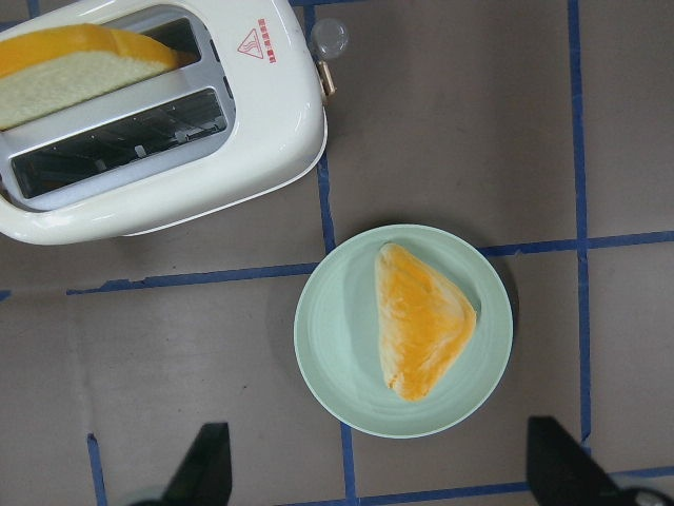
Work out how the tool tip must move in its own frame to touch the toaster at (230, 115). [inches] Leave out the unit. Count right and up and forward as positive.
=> -3.0, 5.0, 5.5
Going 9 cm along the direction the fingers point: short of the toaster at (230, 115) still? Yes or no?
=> Yes
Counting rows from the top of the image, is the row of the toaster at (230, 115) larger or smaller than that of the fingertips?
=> Smaller
